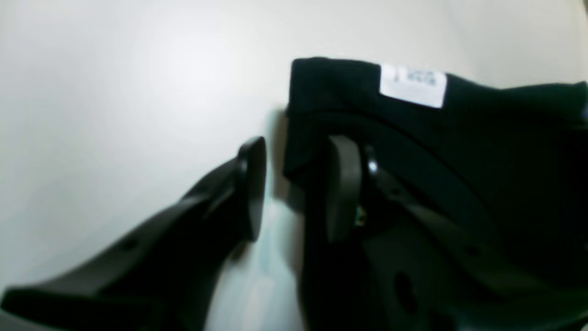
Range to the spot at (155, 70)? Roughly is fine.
~11 centimetres

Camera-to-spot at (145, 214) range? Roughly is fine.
~10 centimetres

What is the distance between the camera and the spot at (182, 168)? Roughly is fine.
~11 centimetres

